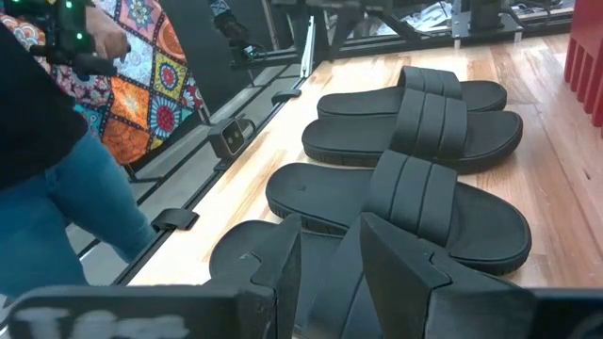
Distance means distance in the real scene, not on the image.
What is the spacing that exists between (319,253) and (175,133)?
2.520 m

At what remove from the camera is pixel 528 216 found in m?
0.267

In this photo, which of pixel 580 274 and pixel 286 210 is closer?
pixel 580 274

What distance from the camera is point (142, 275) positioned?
315 mm

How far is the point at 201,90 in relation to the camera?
279.5 centimetres

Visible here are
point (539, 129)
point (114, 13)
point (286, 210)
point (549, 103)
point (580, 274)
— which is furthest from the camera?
point (114, 13)

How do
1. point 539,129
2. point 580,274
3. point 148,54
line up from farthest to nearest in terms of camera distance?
1. point 148,54
2. point 539,129
3. point 580,274

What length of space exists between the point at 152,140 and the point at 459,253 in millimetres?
2417

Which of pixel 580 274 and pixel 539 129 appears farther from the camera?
pixel 539 129

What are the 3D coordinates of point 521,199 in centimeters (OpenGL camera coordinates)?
(20.7, -2.7, -28.4)

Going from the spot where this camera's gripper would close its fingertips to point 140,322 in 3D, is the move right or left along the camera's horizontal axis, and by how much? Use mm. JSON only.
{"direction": "left", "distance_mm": 30}

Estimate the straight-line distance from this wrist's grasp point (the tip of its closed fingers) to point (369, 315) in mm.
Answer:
95

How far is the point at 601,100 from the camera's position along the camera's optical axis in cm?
30.0

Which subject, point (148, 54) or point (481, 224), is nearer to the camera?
point (481, 224)

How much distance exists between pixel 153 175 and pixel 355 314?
8.238 ft

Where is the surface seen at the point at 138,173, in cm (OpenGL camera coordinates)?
(-123.5, -2.4, -228.2)

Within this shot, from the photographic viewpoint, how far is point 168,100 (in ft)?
7.828

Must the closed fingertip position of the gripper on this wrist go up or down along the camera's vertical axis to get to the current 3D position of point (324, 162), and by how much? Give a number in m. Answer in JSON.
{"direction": "up", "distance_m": 0.029}

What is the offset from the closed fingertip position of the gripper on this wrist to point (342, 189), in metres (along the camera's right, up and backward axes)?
(0.032, -0.001, -0.205)

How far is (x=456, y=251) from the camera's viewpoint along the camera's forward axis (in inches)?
8.92

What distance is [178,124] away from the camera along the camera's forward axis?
8.159ft

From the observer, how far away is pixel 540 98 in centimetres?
41.8

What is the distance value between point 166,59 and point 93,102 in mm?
692

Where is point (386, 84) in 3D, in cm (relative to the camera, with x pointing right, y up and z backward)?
(16.2, 16.4, -57.6)

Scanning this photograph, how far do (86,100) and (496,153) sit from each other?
2200 mm

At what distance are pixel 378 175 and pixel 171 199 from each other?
6.510 ft

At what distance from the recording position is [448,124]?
0.324 m
